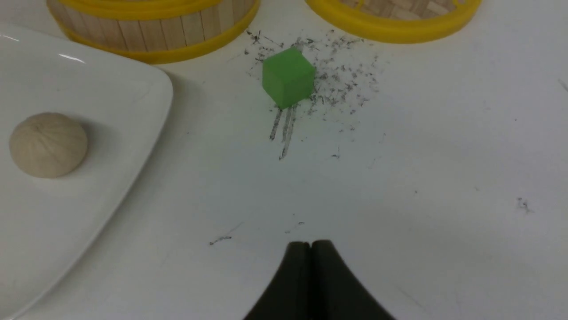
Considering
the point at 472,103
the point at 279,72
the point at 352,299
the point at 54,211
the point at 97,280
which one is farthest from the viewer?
the point at 472,103

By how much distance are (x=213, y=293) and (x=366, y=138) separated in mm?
182

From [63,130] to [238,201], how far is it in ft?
0.457

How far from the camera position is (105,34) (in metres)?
0.363

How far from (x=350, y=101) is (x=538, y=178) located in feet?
0.571

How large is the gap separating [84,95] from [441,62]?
342 millimetres

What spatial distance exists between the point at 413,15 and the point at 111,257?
35.9 cm

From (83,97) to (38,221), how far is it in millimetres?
118

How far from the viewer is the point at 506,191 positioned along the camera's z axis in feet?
1.103

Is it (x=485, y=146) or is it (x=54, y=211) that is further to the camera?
(x=485, y=146)

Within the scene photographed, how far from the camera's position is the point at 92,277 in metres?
0.281

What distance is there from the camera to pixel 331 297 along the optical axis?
84 millimetres

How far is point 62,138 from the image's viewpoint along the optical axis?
297 millimetres

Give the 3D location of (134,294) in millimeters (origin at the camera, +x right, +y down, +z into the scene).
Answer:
(-108, 87, 277)

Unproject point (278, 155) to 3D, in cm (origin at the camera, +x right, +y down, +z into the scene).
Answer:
(-1.2, -1.0, 34.3)

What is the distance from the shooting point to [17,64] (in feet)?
1.225

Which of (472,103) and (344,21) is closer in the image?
(472,103)

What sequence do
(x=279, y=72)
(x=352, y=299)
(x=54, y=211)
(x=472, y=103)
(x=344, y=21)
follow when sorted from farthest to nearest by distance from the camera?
(x=344, y=21), (x=472, y=103), (x=279, y=72), (x=54, y=211), (x=352, y=299)

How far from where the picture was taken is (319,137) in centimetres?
35.4

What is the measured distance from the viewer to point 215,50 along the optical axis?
1.315 ft

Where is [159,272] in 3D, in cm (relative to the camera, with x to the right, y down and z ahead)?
(-9.5, 7.4, 28.6)

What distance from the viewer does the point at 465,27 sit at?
1.442 ft

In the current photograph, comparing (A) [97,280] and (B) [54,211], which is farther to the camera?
(B) [54,211]
